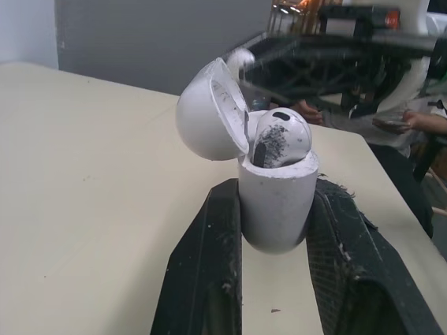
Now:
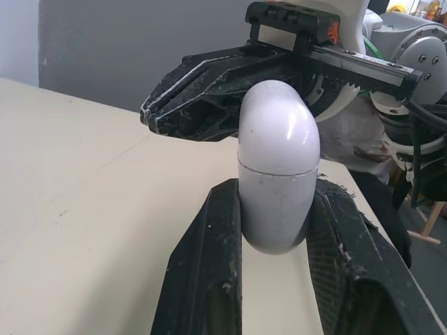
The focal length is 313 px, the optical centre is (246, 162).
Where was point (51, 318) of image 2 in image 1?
[78, 268]
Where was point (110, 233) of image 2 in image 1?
[130, 198]
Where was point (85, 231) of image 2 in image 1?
[106, 196]
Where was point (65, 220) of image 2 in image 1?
[87, 186]
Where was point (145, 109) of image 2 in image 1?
moved
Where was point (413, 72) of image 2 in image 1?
moved
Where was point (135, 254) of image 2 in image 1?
[153, 216]
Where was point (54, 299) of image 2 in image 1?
[80, 253]
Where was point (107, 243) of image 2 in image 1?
[127, 206]
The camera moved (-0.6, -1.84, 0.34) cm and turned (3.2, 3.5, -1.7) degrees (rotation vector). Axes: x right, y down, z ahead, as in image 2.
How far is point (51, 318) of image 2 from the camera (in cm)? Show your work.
Match in image 1: (78, 268)
Lens distortion: small
Corrected for the turn = (78, 268) rotated by (-3.2, -3.5, 1.7) degrees = (45, 287)
Disparity in y = 287 − 318 = -31 px
Pixels from centre = 287 − 162 = 125 px
Depth = (focal length × move down − pixels from centre × move ahead) / disparity = (313 × (-1.84) − 125 × 0.34) / (-31) = (-575.92 − 42.5) / (-31) = -618.42 / (-31) = 19.9 cm
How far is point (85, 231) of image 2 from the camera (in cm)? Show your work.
Match in image 1: (106, 196)
Lens distortion: small
Corrected for the turn = (106, 196) rotated by (-3.2, -3.5, 1.7) degrees = (80, 210)
Disparity in y = 210 − 231 = -21 px
Pixels from centre = 210 − 162 = 48 px
Depth = (focal length × move down − pixels from centre × move ahead) / disparity = (313 × (-1.84) − 48 × 0.34) / (-21) = (-575.92 − 16.32) / (-21) = -592.24 / (-21) = 28.2 cm
